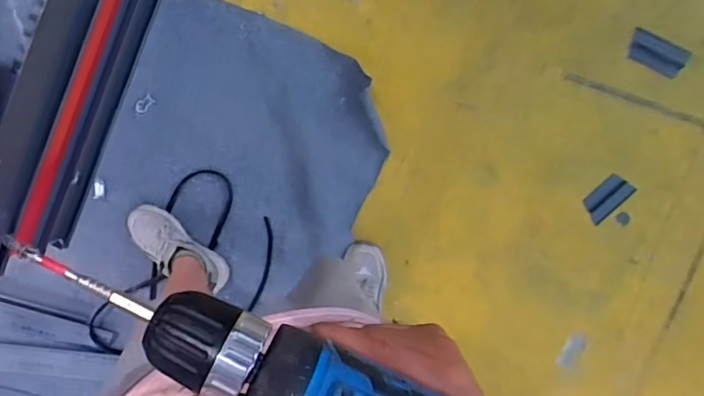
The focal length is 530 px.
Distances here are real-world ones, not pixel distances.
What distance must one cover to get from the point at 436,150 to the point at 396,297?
397 millimetres

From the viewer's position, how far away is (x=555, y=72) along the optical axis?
4.081 ft

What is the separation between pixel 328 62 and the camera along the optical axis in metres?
1.20

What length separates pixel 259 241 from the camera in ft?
4.21

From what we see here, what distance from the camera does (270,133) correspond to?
4.085 feet

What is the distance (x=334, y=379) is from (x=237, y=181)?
109.0 centimetres

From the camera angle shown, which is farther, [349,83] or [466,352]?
[466,352]

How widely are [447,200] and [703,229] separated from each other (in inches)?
23.86

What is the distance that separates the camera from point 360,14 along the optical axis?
48.16 inches

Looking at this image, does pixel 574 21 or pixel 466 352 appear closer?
pixel 574 21

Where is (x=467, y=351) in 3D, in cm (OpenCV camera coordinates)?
(29.4, 39.3, 135.4)

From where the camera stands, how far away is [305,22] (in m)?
1.21

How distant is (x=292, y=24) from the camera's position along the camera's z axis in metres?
1.21

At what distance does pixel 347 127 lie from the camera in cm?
123.0

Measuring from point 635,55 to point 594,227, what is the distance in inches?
15.74

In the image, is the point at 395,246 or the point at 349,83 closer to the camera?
the point at 349,83

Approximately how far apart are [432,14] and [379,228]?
1.733 feet

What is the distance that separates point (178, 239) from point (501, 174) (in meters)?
0.76

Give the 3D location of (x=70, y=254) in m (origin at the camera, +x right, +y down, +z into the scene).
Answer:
(-0.667, 0.133, 1.228)

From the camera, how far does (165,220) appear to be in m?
1.19

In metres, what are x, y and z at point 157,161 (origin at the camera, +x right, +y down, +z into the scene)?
(-0.463, -0.088, 1.246)
